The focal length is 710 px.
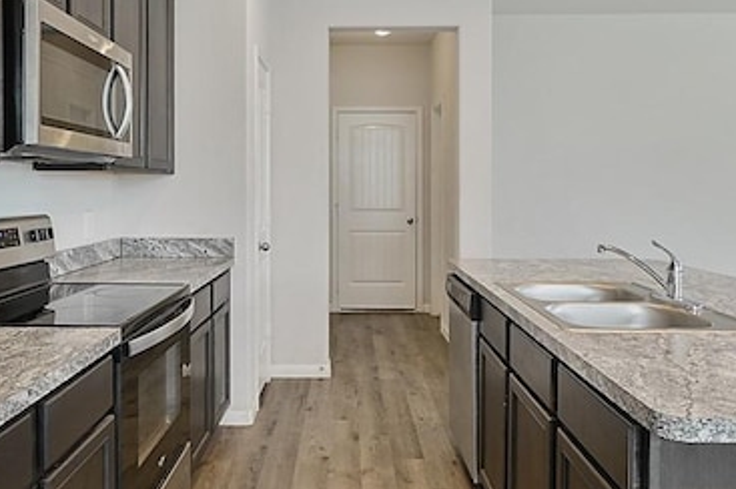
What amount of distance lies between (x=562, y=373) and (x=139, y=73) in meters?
2.14

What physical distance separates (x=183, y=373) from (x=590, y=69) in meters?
4.71

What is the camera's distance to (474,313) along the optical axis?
285 centimetres

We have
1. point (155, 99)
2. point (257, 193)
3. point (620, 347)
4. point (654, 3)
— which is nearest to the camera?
point (620, 347)

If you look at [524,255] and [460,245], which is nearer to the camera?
[460,245]

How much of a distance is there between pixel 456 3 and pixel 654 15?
2.26m

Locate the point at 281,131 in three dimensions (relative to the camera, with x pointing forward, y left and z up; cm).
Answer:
(466, 58, 76)

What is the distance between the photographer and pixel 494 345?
8.44ft

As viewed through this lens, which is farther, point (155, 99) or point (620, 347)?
point (155, 99)

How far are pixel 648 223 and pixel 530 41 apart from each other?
183 centimetres

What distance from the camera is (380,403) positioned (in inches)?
167

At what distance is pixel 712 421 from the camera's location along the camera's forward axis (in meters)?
1.18

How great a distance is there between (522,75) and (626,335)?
15.2 ft

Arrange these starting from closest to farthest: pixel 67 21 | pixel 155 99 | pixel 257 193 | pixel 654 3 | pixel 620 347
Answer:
pixel 620 347 < pixel 67 21 < pixel 155 99 < pixel 257 193 < pixel 654 3

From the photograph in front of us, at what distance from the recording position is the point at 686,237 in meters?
6.12

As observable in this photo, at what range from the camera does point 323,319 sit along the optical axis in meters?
4.75

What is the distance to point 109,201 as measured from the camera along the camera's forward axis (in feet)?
11.5

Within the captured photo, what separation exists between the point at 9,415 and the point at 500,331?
1.65 meters

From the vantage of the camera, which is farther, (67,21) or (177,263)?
(177,263)

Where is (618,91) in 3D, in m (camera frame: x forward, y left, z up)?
(6.05, -2.12, 1.31)

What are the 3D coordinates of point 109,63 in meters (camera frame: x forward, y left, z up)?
(2.40, 0.91, 0.64)

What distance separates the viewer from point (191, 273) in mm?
3111

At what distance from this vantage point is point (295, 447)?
351 centimetres
